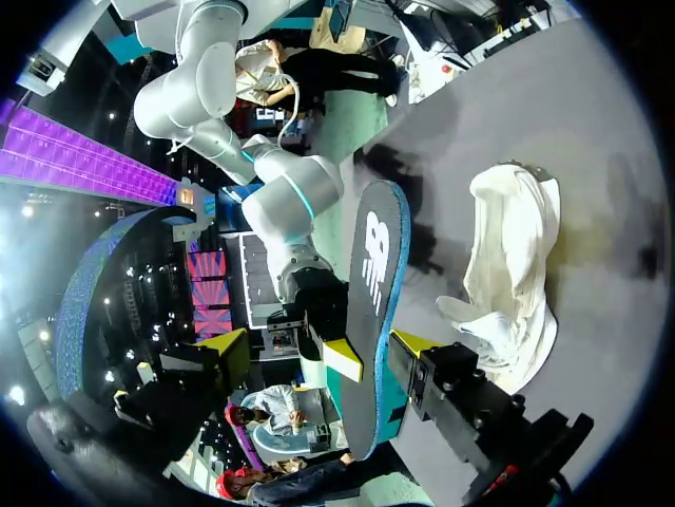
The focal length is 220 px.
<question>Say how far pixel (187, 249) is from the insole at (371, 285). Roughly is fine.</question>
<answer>~23 feet</answer>
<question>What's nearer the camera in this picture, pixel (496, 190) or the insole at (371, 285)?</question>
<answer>the insole at (371, 285)</answer>
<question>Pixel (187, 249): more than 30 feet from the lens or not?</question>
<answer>no</answer>
